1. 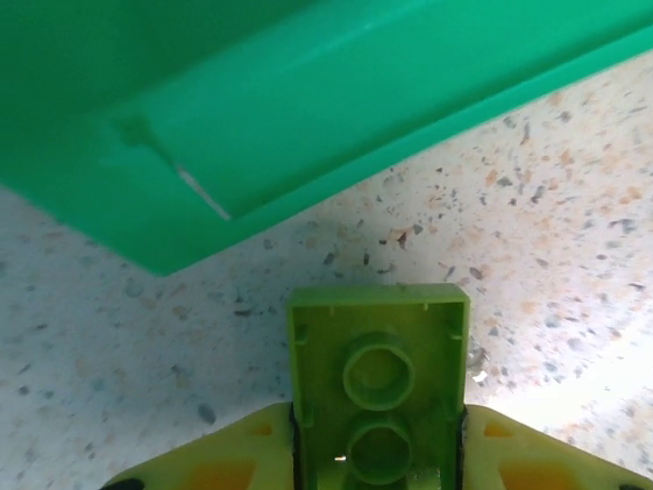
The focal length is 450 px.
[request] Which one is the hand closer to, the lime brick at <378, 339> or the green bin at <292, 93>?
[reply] The lime brick
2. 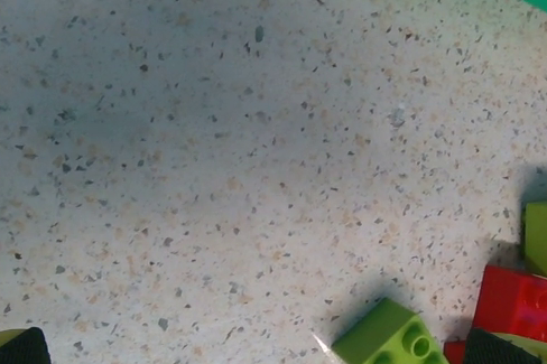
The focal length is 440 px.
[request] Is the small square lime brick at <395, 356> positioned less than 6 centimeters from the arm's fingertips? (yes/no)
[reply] No
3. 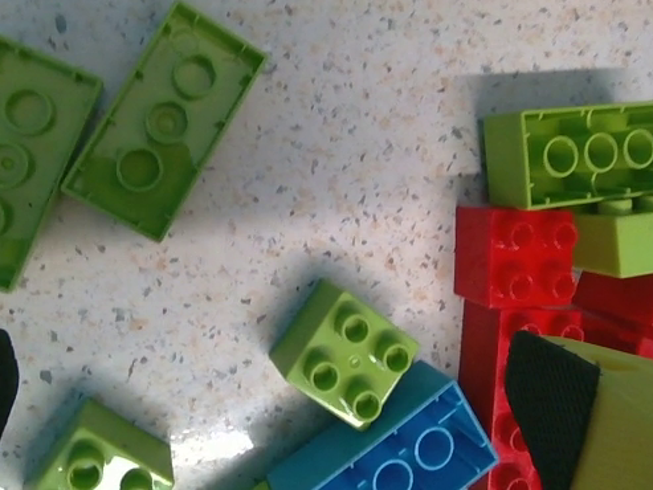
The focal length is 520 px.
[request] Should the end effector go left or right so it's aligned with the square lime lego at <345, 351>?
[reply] Right
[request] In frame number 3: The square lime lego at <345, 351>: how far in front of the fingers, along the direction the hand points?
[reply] ~4.4 centimeters
